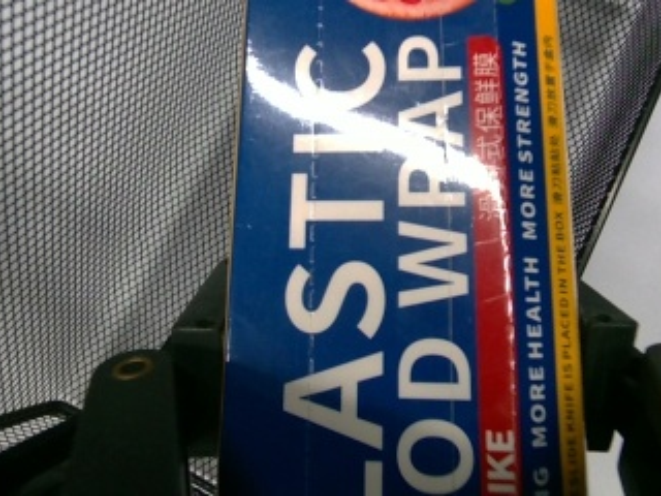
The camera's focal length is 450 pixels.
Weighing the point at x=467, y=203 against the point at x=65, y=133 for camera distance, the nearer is the point at x=467, y=203.
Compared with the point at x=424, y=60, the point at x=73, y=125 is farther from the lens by 0.171m.
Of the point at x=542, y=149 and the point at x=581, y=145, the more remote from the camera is the point at x=581, y=145.
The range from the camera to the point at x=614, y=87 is 0.210m.
